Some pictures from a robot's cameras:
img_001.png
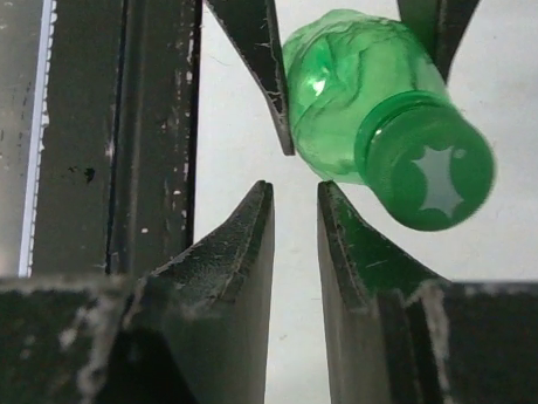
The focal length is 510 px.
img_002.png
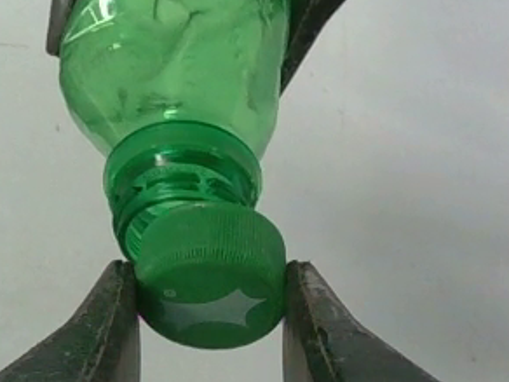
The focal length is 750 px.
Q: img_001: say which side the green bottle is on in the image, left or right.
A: right
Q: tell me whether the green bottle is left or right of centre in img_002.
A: left
